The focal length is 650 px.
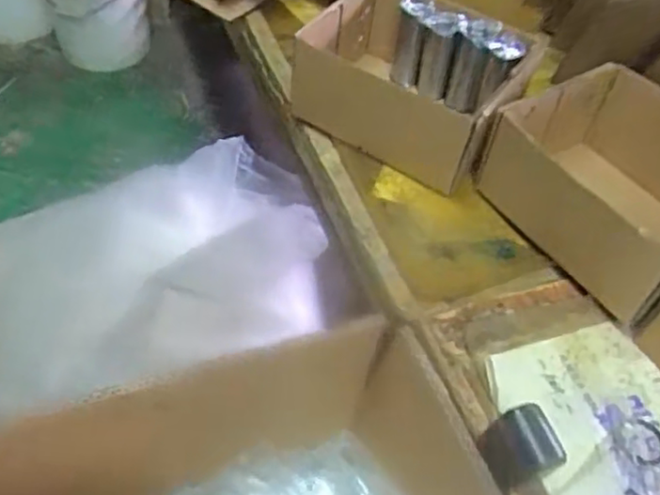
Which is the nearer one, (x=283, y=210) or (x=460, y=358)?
(x=460, y=358)

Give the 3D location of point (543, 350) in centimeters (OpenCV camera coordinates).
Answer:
(17.0, 8.2, 52.9)

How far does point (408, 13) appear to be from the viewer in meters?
0.675

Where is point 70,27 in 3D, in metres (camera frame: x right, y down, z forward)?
(-0.799, -0.678, 1.987)

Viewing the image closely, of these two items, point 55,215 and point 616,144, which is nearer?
point 616,144

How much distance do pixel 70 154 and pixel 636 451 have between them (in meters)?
1.678

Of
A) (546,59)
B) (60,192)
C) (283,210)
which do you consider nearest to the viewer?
(546,59)

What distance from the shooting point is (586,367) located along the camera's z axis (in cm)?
52.6

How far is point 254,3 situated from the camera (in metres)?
0.824

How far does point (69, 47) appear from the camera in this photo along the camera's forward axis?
81.92 inches

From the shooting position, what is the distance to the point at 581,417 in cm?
49.8

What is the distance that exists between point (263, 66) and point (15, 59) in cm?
165.1

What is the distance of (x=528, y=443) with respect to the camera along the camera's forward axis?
34.9cm

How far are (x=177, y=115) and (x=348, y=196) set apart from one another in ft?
4.915

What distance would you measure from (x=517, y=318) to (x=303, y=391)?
0.203 metres

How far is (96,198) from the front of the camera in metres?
1.493

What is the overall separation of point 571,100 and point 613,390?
0.286 meters

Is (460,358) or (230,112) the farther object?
(230,112)

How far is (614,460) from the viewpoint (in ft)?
1.563

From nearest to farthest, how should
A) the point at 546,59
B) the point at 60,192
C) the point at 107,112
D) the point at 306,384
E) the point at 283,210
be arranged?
the point at 306,384
the point at 546,59
the point at 283,210
the point at 60,192
the point at 107,112

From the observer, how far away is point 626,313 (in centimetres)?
53.0

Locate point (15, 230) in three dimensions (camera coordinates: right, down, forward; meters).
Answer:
(-0.755, -0.041, 1.540)

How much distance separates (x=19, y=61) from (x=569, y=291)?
6.731 ft
